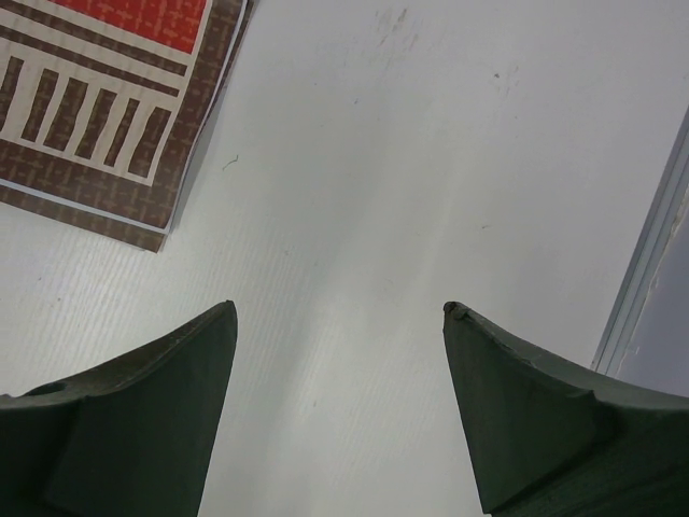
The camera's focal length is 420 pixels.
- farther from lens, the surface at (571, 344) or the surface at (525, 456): surface at (571, 344)
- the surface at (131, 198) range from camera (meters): 0.322
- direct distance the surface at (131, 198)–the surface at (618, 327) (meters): 0.448
